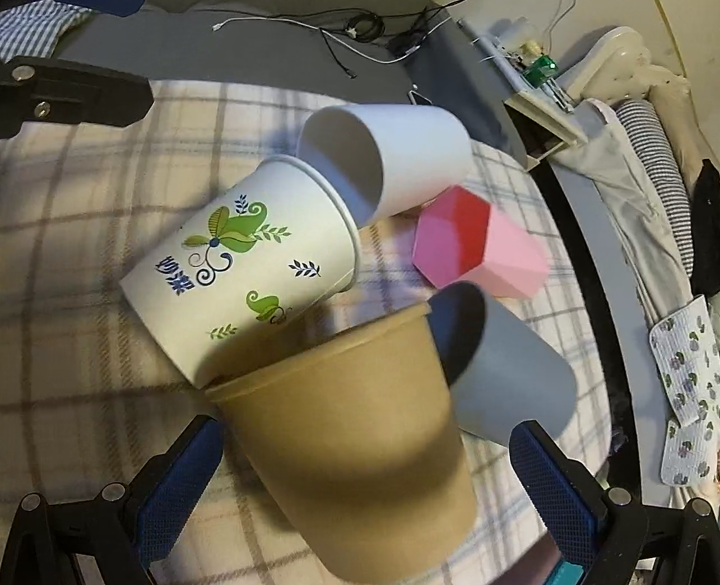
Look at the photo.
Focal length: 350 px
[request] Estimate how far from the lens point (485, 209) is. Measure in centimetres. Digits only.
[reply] 18.8
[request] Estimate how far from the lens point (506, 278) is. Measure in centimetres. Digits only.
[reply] 20.8
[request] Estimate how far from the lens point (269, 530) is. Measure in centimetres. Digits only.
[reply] 13.0
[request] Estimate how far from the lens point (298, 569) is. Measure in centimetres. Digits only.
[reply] 12.7
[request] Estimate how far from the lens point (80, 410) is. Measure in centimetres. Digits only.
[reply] 10.9
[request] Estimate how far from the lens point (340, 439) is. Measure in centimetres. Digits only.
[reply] 8.9
